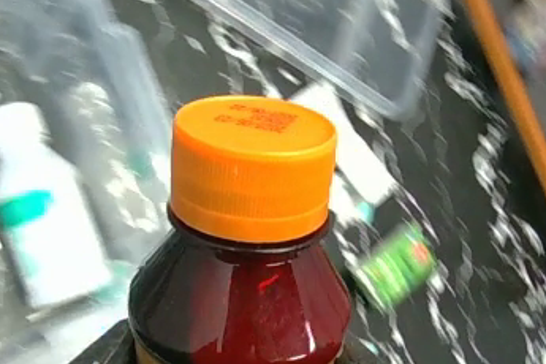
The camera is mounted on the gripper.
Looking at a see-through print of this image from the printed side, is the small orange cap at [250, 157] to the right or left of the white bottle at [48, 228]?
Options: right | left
right

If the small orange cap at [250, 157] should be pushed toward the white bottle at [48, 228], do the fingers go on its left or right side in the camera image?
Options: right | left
right

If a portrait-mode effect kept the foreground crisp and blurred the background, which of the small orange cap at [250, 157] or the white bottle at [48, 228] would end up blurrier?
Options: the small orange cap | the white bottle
the white bottle

